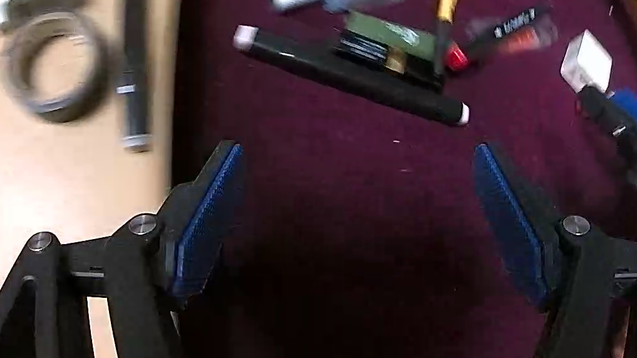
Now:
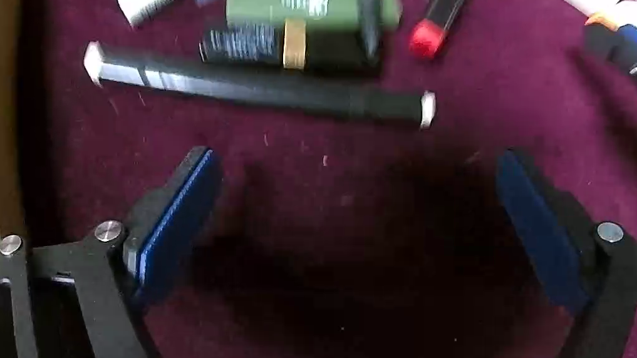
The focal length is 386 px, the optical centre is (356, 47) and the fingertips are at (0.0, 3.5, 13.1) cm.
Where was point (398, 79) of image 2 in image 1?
[449, 95]
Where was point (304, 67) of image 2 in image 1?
[401, 74]
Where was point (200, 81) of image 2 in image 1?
[322, 65]
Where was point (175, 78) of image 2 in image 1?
[305, 58]
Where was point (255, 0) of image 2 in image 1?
[370, 22]
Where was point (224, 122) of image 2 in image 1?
[333, 97]
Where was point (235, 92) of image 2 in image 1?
[348, 78]
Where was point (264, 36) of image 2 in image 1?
[375, 48]
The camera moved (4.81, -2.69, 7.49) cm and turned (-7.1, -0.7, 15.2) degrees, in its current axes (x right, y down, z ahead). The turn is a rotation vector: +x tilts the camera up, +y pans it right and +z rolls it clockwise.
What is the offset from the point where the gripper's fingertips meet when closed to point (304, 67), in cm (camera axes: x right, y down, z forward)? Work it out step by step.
In image 1: (401, 74)
Lens distortion: small
With the camera's turn undone = (401, 74) rotated by (7.1, 0.7, -15.2) degrees = (405, 13)
Parallax in x = 405 - 304 = 101 px
Pixels from centre = 405 - 356 = 49 px
Depth = (focal length * move right - pixels from centre * move ahead) / parallax = (386 * 4.81 - 49 * 7.49) / 101 = (1856.66 - 367.01) / 101 = 1489.65 / 101 = 14.7 cm
Right of the camera = (x - centre x) * depth / focal length = (304 - 356) * 14.7 / 386 = -2.0 cm
Down from the camera = (y - centre y) * depth / focal length = (67 - 47) * 14.7 / 386 = 0.8 cm
Offset = (right, down, depth) - fingertips = (-2.0, 0.8, 14.7) - (0.0, 3.5, 13.1) = (-2.0, -2.7, 1.6) cm
Would closing now pinch that exact spot? no
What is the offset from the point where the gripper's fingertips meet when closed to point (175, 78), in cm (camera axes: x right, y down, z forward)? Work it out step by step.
In image 1: (305, 58)
Lens distortion: too large to triangulate
Estimated depth ~ 14.0 cm
Right of the camera ~ -7.1 cm
Down from the camera ~ 1.2 cm
Offset = (right, down, depth) - fingertips = (-7.1, 1.2, 14.0) - (0.0, 3.5, 13.1) = (-7.1, -2.3, 0.9) cm
Would closing now pinch that exact spot? no
